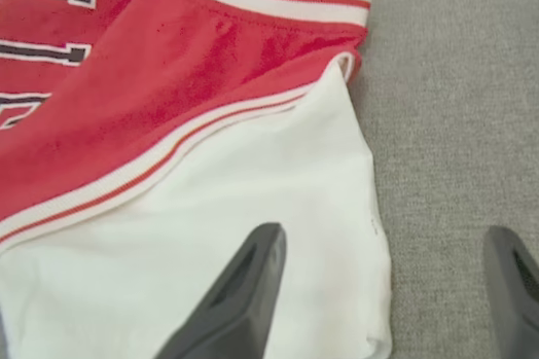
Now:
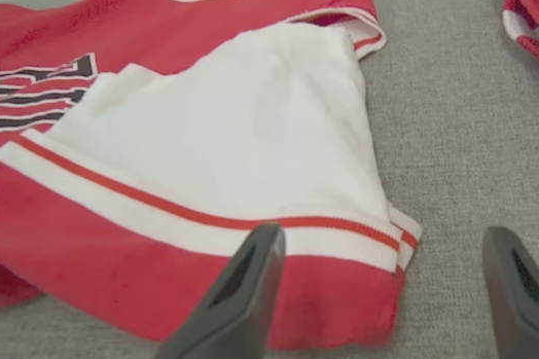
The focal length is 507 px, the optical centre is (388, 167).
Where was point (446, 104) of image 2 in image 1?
[505, 143]
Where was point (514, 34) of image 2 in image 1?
out of view
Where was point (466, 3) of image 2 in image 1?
[516, 9]
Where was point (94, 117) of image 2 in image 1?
moved
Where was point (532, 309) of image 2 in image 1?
on the gripper
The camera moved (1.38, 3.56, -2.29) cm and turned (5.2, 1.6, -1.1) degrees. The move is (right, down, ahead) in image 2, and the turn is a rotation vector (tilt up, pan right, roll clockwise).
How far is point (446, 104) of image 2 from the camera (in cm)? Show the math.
Same point in image 1: (505, 143)
Lens distortion: small
Corrected for the turn = (505, 143) rotated by (-5.2, -1.6, 1.1) degrees = (490, 191)
Disparity in y = 191 - 104 = 87 px
Pixels from centre = 191 - 167 = 24 px
Depth = (focal length * move down - pixels from centre * move ahead) / disparity = (507 * 3.56 - 24 * (-2.29)) / 87 = (1804.92 - (-54.96)) / 87 = 1859.88 / 87 = 21.4 cm
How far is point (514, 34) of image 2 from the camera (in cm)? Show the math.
Same point in image 1: out of view, so can't triangulate
Estimated depth ≈ 22.8 cm
